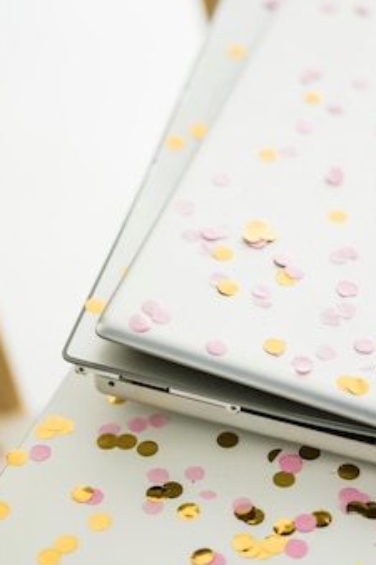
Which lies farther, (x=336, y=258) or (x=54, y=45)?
(x=54, y=45)

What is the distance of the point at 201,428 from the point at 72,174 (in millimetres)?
1338

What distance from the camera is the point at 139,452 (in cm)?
64

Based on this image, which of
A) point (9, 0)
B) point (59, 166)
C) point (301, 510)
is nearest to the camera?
point (301, 510)

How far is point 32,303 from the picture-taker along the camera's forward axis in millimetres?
1744

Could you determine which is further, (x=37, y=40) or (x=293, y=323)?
(x=37, y=40)

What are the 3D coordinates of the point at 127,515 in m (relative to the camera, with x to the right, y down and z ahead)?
(-0.03, 0.13, 0.61)

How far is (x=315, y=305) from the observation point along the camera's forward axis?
64cm

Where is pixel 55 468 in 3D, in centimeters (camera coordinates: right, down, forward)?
(-7, 10, 63)

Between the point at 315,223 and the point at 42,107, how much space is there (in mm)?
1462

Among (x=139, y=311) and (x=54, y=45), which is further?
(x=54, y=45)

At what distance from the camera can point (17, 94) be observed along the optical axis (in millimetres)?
2111

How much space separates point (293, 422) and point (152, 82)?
157cm

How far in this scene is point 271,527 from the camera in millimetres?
605

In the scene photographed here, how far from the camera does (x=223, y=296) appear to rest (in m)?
0.64

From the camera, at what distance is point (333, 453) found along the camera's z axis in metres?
0.64

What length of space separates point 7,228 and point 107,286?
3.97 ft

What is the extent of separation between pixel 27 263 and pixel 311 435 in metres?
1.23

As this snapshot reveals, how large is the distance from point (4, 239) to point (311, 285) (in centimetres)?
125

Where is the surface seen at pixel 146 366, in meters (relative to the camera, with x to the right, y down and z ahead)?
(-0.02, 0.05, 0.64)

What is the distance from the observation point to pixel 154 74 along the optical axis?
2.14m

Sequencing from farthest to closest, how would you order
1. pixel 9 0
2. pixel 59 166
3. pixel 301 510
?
1. pixel 9 0
2. pixel 59 166
3. pixel 301 510

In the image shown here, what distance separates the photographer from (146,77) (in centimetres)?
213
